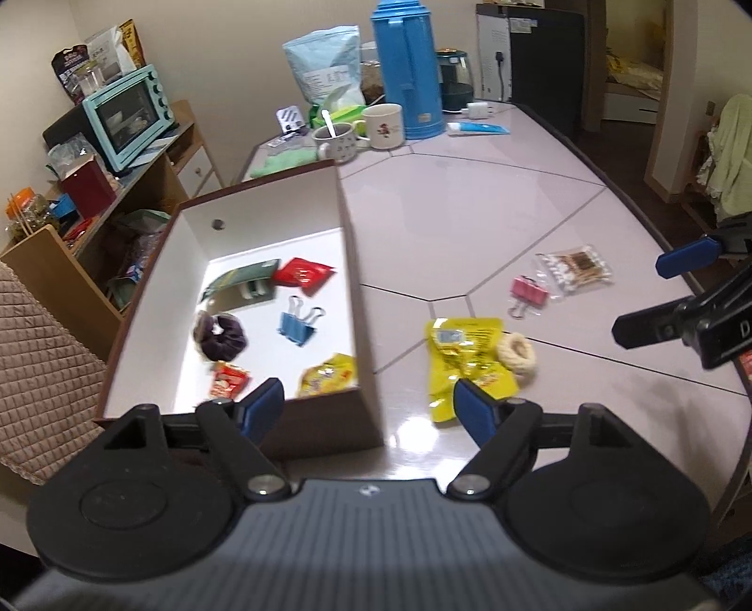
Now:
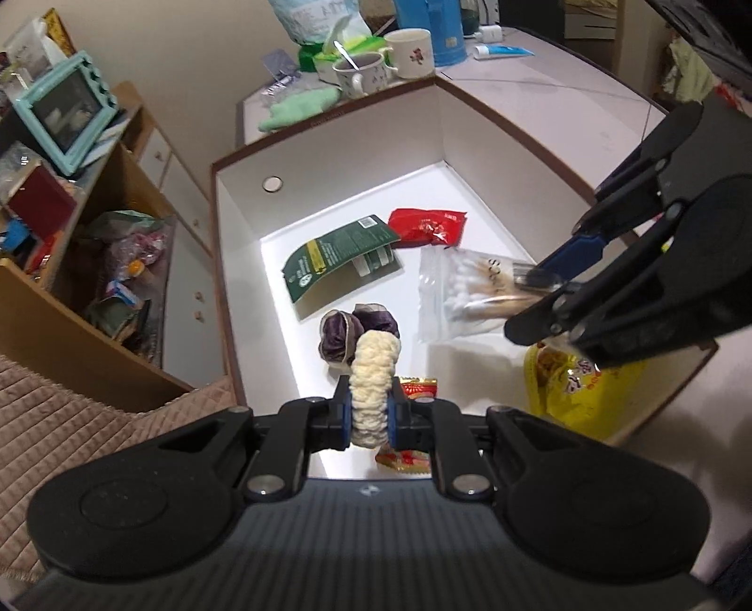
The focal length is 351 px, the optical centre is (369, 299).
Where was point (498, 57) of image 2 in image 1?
[470, 134]
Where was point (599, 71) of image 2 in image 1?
[569, 152]
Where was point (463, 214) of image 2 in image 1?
[331, 269]
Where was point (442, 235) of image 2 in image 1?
[305, 281]
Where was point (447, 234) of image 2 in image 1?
[309, 281]
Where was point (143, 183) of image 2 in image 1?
[178, 192]
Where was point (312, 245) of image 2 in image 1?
[234, 271]
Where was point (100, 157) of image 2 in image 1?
[146, 162]
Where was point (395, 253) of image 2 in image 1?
[276, 288]
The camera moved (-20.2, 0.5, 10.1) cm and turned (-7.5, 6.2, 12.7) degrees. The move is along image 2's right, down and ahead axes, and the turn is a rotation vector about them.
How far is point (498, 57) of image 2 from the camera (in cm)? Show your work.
Same point in image 1: (470, 134)
Lens distortion: too large to triangulate
Estimated depth ≈ 54.7 cm
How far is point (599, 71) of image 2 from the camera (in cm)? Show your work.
Same point in image 1: (569, 152)
Lens distortion: too large to triangulate
Estimated depth ≈ 48.3 cm
